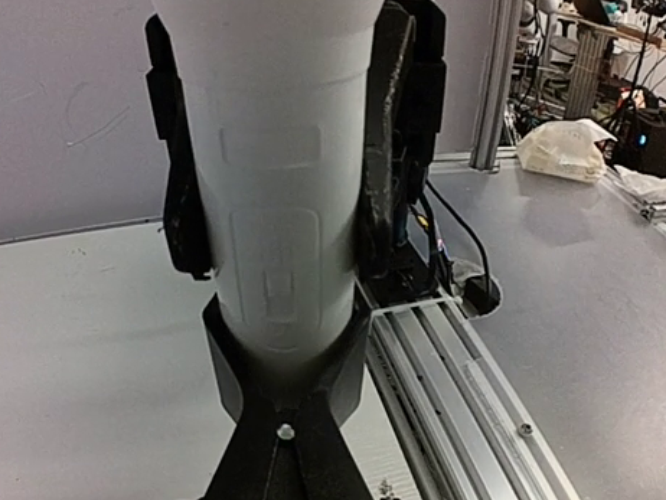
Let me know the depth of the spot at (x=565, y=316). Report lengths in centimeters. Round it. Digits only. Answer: 49
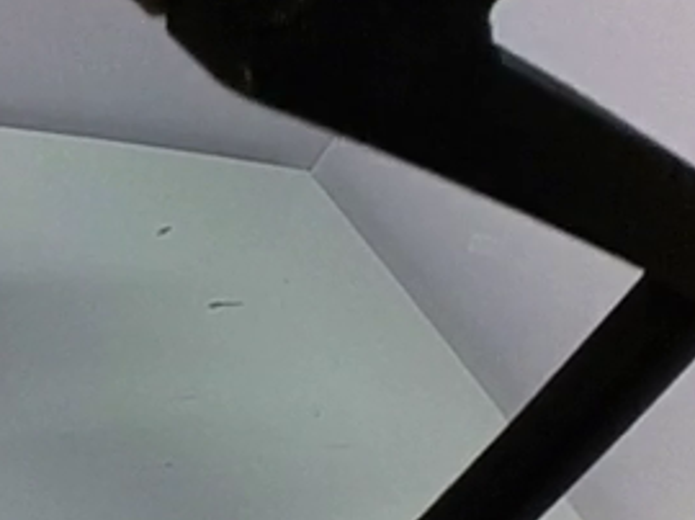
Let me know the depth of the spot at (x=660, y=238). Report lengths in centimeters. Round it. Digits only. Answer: 7
